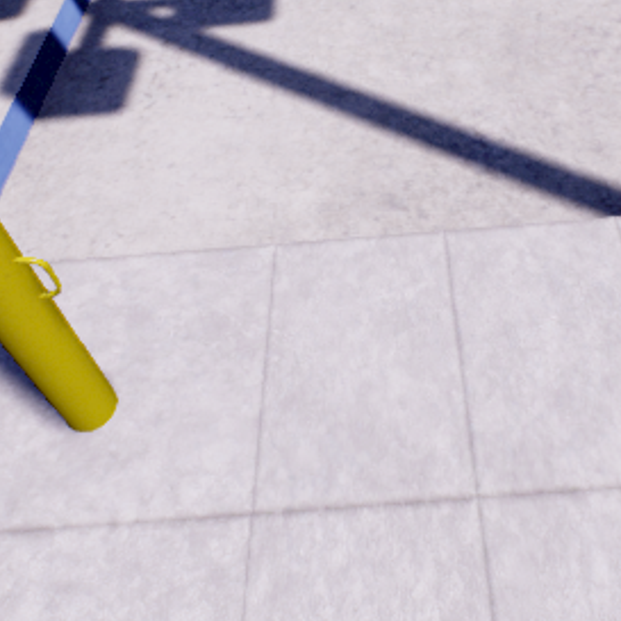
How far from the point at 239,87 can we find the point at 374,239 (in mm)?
1625

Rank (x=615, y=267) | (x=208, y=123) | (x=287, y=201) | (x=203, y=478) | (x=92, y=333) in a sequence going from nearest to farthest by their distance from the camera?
(x=203, y=478)
(x=615, y=267)
(x=92, y=333)
(x=287, y=201)
(x=208, y=123)

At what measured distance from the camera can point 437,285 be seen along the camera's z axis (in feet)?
10.8

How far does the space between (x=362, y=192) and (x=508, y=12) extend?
1.88m

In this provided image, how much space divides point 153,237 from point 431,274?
147cm

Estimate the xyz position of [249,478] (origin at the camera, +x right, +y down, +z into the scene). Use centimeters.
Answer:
(-21, 59, 297)

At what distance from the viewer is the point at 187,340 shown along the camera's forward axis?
336 centimetres

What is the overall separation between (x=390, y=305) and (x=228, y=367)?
737 mm

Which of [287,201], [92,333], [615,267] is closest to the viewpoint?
[615,267]

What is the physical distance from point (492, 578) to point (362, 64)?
305 cm

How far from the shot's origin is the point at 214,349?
3.31m

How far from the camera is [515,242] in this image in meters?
3.37

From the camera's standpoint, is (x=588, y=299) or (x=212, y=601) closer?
(x=212, y=601)

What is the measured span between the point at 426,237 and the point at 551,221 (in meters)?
0.61

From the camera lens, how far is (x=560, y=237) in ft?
11.0

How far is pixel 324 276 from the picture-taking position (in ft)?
11.3

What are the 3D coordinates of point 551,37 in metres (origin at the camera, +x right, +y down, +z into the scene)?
(1.56, -1.76, 4.33)

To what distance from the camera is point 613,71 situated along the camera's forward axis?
13.3ft

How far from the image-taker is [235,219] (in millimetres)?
3855

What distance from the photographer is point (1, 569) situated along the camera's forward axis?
9.68ft

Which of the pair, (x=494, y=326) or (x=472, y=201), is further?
(x=472, y=201)

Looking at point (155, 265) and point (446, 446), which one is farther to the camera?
point (155, 265)

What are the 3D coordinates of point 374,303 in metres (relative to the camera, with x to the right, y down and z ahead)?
(0.29, -0.05, 3.31)
